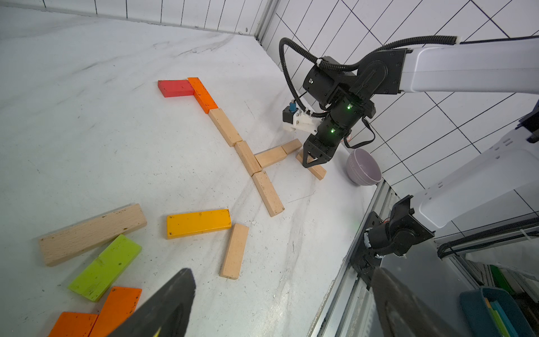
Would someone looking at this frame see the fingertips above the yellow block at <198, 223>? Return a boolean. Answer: False
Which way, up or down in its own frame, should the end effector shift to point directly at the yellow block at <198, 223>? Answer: down
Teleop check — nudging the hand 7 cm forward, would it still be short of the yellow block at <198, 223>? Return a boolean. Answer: True
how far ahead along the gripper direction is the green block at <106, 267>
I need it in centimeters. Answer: 8.2
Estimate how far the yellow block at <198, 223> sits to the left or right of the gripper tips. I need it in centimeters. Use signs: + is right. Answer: -12.0
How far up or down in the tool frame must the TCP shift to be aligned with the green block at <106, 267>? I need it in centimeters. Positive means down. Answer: 10.0
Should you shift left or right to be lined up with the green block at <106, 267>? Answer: left
